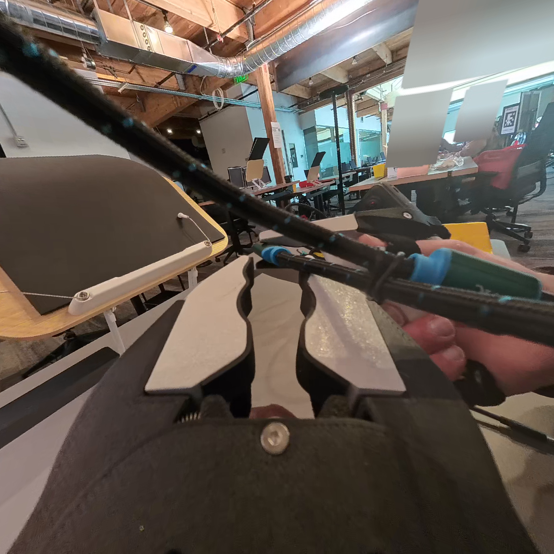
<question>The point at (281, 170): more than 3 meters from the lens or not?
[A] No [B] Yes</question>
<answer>B</answer>
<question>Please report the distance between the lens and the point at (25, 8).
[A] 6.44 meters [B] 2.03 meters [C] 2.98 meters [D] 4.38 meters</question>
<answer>B</answer>
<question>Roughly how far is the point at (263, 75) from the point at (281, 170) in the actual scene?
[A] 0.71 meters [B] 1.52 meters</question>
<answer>B</answer>
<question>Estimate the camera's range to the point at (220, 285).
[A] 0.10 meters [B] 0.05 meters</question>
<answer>A</answer>
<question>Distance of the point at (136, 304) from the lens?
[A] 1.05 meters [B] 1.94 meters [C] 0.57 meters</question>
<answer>B</answer>
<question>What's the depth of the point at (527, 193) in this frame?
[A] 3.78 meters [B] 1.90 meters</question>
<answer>B</answer>
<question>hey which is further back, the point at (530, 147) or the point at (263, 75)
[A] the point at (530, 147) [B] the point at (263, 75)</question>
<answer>B</answer>
